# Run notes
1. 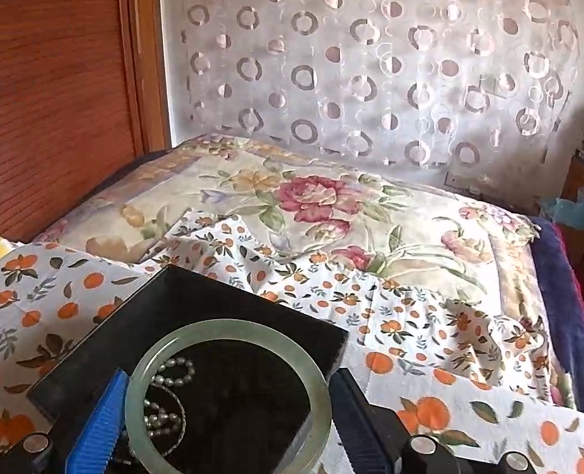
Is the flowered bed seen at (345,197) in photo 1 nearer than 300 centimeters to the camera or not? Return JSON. {"value": true}
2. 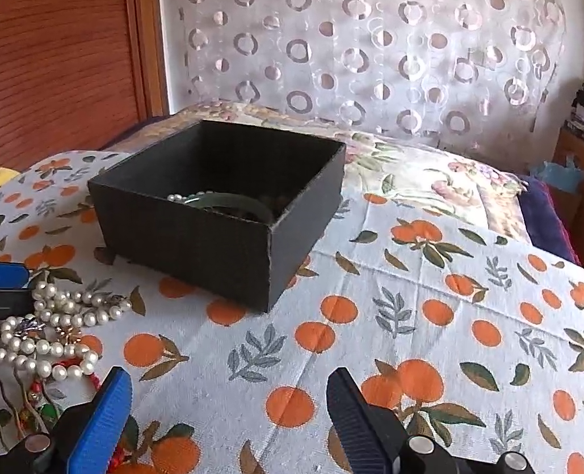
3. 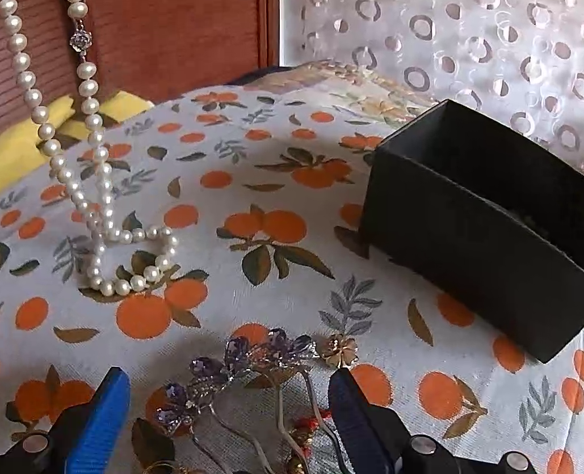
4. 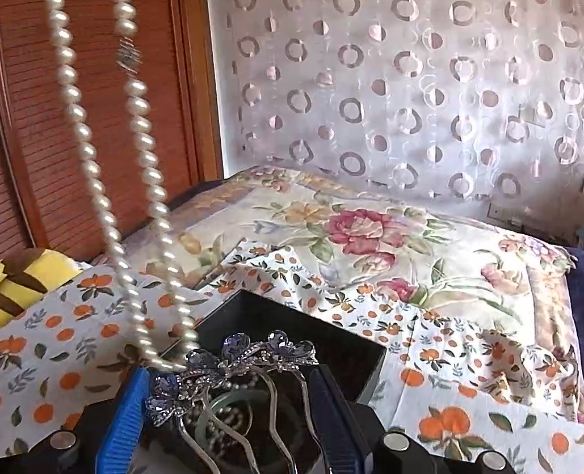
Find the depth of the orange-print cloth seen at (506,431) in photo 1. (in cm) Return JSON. {"value_cm": 18.5}
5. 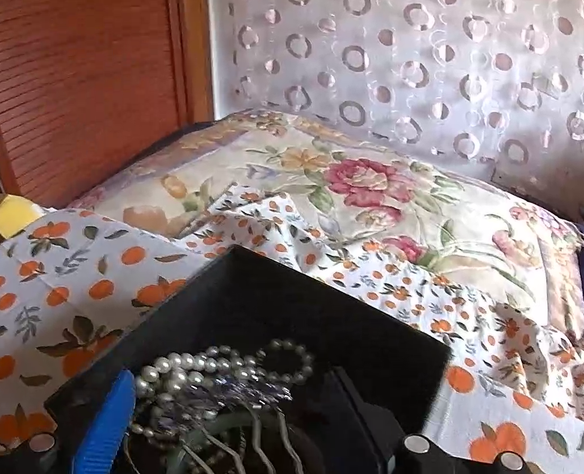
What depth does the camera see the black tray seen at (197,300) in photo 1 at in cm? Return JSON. {"value_cm": 21.3}
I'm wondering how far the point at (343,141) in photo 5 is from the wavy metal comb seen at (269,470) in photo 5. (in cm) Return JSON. {"value_cm": 120.4}
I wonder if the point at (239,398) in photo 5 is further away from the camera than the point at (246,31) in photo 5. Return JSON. {"value": false}
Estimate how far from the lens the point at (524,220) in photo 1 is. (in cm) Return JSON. {"value_cm": 109.4}
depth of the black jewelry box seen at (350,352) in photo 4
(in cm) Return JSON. {"value_cm": 23.3}
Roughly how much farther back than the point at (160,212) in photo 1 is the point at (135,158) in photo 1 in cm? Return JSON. {"value_cm": 33.9}
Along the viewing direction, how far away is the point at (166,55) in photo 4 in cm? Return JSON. {"value_cm": 107.6}
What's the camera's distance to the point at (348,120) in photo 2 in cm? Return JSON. {"value_cm": 200.2}
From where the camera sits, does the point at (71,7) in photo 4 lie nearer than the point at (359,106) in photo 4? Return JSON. {"value": true}
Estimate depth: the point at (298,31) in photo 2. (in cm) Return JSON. {"value_cm": 177.9}
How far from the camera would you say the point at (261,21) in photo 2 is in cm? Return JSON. {"value_cm": 178.4}
